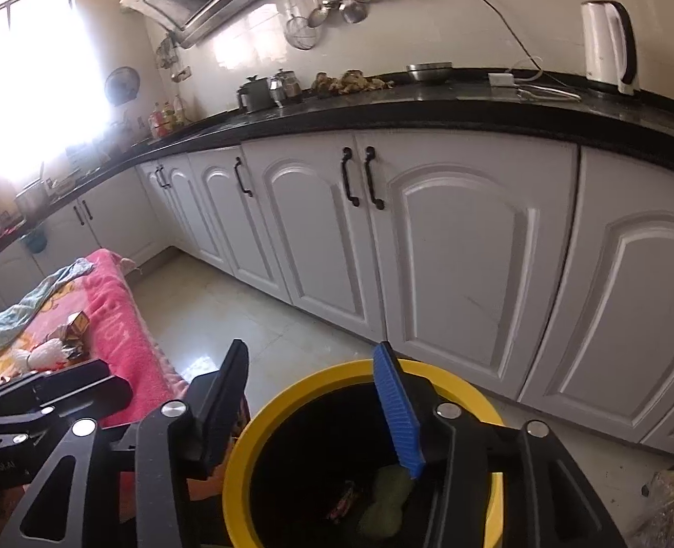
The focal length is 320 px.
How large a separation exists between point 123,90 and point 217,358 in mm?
2110

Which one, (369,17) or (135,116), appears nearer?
(369,17)

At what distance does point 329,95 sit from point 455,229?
28.51 inches

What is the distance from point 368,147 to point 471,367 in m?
0.546

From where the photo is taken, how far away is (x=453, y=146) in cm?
44.1

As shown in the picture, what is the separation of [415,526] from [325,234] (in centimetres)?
65.6

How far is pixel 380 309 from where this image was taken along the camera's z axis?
2.653 ft

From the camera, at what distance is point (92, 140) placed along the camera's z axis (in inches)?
62.89

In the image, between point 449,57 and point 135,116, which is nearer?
point 449,57

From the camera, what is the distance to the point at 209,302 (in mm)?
1404

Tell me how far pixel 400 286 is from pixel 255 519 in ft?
1.856

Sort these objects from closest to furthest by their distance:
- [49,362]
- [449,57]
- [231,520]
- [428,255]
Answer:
[231,520] → [49,362] → [428,255] → [449,57]

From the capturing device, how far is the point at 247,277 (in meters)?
1.275

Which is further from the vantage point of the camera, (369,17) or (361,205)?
(369,17)

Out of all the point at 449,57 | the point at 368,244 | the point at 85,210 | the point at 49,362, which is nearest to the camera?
the point at 49,362

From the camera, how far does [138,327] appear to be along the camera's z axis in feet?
1.356

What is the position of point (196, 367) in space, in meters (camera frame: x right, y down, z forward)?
(-0.536, 0.363, 1.086)

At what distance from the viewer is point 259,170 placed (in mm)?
805

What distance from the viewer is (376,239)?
676 millimetres

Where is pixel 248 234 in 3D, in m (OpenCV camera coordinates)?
(-0.305, -0.136, 1.055)

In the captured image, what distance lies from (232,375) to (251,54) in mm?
1657

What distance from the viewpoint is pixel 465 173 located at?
45.3 cm

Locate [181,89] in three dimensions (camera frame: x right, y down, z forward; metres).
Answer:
(-1.095, -1.345, 1.780)
